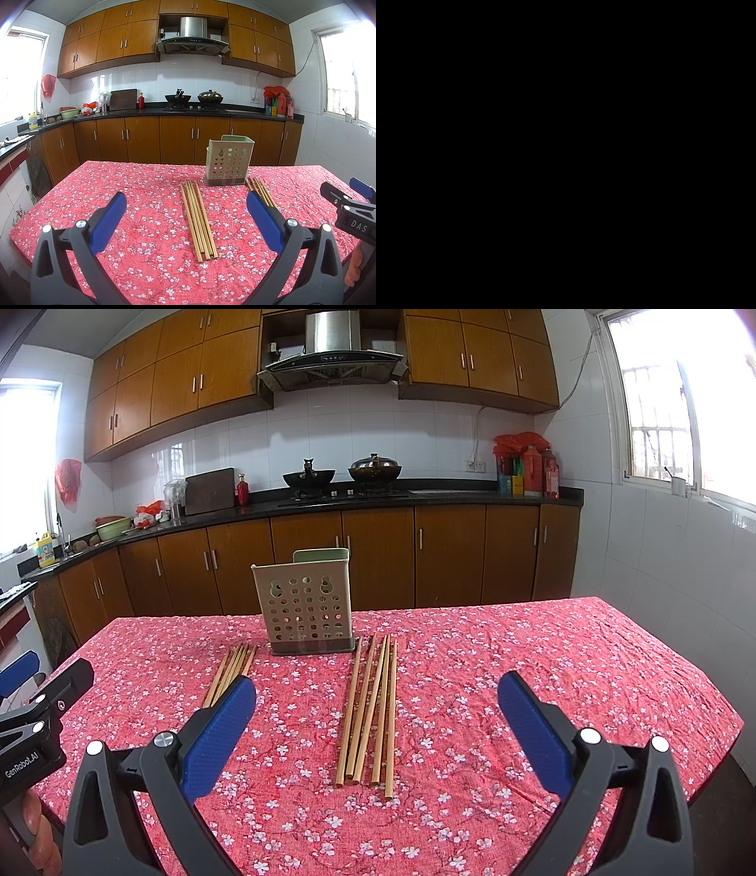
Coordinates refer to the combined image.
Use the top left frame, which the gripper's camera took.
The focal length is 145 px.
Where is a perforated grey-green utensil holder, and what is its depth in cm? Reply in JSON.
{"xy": [227, 164], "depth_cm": 40.4}
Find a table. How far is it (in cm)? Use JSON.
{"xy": [141, 187], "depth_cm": 39.8}
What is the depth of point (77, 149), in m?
1.482
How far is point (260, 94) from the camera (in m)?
1.927
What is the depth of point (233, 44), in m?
1.354
